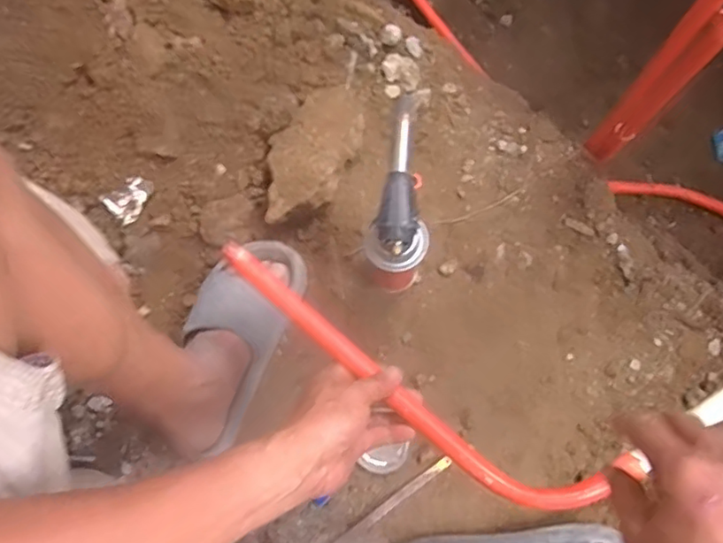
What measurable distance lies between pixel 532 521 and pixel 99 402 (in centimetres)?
56.3

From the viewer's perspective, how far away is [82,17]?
683 mm

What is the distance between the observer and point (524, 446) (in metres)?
0.74

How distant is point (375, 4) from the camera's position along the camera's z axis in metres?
0.85

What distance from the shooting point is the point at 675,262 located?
81.9 cm

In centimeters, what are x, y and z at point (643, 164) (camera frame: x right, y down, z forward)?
(50.4, -19.0, 103.3)

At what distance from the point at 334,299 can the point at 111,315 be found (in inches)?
13.49

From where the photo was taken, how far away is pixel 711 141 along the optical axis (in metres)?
1.04

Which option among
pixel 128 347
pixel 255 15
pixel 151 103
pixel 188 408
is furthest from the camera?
pixel 255 15

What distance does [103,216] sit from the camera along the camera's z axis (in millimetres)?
719

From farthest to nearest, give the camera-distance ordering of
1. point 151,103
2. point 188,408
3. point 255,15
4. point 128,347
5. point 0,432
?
point 255,15, point 151,103, point 188,408, point 128,347, point 0,432

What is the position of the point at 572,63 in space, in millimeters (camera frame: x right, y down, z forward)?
(393, -389, 1082)

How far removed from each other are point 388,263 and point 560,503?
274 mm

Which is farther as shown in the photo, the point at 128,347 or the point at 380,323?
the point at 380,323

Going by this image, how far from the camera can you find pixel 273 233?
758 mm

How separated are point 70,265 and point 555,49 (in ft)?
3.24

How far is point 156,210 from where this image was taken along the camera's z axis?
728 mm

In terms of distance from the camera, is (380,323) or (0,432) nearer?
(0,432)

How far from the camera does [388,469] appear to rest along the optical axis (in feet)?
2.36

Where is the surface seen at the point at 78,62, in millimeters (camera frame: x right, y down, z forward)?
(-325, -240, 671)

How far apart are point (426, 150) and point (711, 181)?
1.968ft

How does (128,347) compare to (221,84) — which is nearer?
(128,347)

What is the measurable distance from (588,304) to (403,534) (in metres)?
0.39
